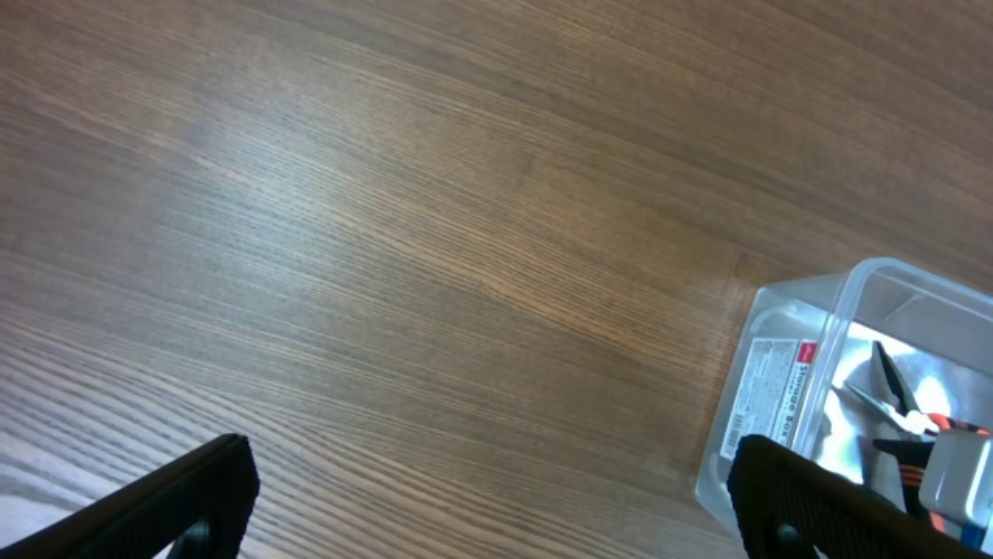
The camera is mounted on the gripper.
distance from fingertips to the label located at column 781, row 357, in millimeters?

about 266 millimeters

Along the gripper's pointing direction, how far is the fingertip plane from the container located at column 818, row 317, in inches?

about 6.7 inches

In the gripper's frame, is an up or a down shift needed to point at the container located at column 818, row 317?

down

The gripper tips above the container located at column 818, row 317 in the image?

no

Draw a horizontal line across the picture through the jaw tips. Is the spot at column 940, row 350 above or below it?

above

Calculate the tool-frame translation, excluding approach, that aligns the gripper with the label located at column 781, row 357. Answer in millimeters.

right: 169 millimeters, down: 100 millimeters

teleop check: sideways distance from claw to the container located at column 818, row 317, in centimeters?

right: 17.9 centimeters

